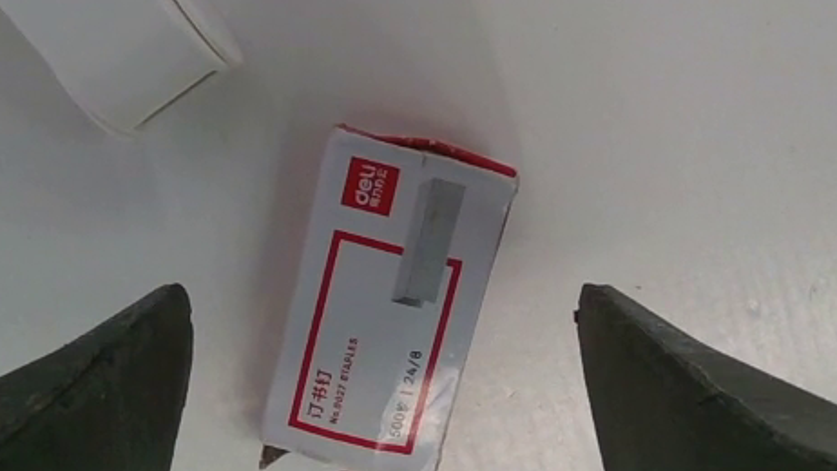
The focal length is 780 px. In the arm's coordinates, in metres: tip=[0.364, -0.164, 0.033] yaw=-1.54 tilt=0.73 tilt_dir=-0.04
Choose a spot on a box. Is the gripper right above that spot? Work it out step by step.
Box: pixel (413, 198)
Spot straight below the gripper: (382, 290)
Gap right in the image ≈ 0.007 m
Gap up in the image ≈ 0.020 m
Image right, in the arm's axes = (cos(yaw), sin(yaw)) = (cos(-1.54), sin(-1.54)) = (0.031, -1.000)
Image up, in the arm's axes = (-sin(yaw), cos(yaw)) = (1.000, 0.031)
Move = gap right · image right + gap up · image up = 0.007 · (0.031, -1.000) + 0.020 · (1.000, 0.031) = (0.020, -0.006) m
New position = tip + move = (0.364, -0.164) + (0.020, -0.006) = (0.384, -0.170) m
Length of the move = √(0.020² + (-0.006)²) = 0.021 m
Lined up (within 0.02 m)? 0.021 ≥ 0.02, so no
